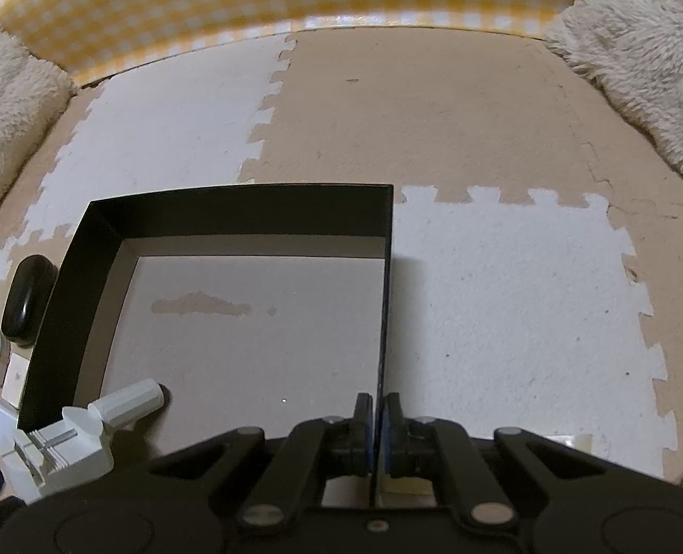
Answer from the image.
**Distance of point 554,123 from camera < 40 cm? Yes or no?**
Yes

**Point 438,152 — depth? Use a full sentence.**
The estimated depth of point 438,152 from the camera is 29.0 cm.

**What's the range from the camera to point 250,263? Use a full sentence.**
The depth of point 250,263 is 25.4 cm.

**Can you tell how far point 395,310 is from the camera? Use a full sentence.**
Measured from the camera, point 395,310 is 23.0 cm away.

**Please tell me the depth of point 505,139 as seen from the camera. Use a full sentence.**
The distance from the camera to point 505,139 comes out to 29.2 cm.

**Q: distance between point 438,152 and point 395,310? Use a full sentence.**
The distance from point 438,152 to point 395,310 is 13.9 cm.

